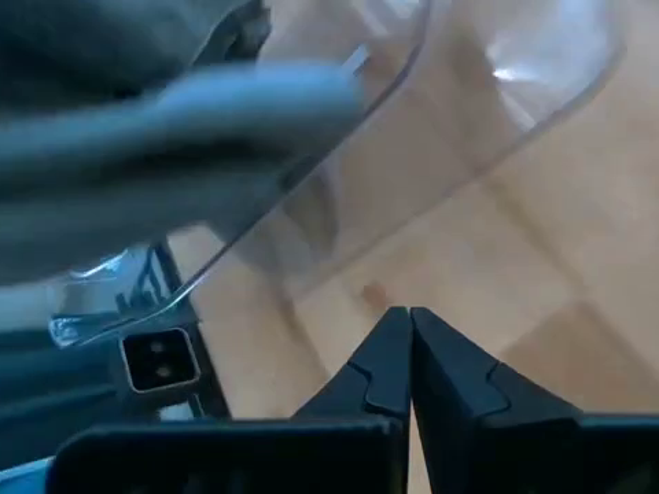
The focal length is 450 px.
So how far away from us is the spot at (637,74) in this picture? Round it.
about 0.14 m
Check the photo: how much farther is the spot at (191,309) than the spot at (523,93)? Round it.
about 0.17 m
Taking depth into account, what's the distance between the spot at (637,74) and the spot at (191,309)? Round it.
about 0.30 m
